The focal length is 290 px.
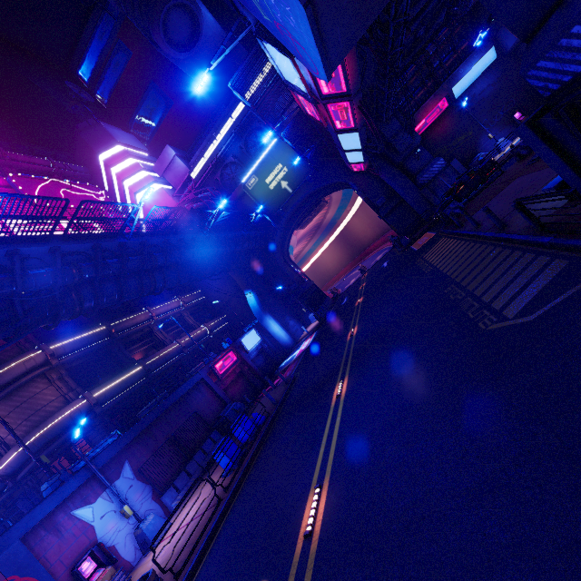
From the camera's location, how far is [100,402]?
68.5ft

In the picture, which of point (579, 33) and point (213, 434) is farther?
point (213, 434)

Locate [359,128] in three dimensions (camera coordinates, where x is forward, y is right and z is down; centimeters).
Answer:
(1764, 416, -984)

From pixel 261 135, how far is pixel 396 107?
15976 mm

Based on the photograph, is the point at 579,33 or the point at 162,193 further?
the point at 162,193

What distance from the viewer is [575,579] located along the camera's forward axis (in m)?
2.68

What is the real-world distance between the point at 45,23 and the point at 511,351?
7983cm

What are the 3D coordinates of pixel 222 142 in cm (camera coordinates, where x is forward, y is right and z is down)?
(3644, -848, -1850)

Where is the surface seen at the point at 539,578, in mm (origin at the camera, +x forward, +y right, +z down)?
(2863, 2456, 2841)

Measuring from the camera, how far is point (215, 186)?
40.4m

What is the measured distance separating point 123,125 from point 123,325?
40.7 m

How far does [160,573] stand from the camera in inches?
384

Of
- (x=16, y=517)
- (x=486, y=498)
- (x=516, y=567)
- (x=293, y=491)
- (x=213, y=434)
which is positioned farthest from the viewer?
(x=16, y=517)

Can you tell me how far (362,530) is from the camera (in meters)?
4.99

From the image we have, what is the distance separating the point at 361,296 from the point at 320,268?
49.5m

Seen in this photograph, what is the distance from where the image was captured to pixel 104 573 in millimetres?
11148

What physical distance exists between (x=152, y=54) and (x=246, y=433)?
56.6m

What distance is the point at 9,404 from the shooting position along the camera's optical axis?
18.9 m

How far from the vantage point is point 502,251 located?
9891 millimetres

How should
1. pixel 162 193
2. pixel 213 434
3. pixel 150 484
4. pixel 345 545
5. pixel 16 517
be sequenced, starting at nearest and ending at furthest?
pixel 345 545 → pixel 150 484 → pixel 213 434 → pixel 16 517 → pixel 162 193

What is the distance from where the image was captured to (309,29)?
6215 mm

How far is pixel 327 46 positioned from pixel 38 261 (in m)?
13.6

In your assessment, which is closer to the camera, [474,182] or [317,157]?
[474,182]
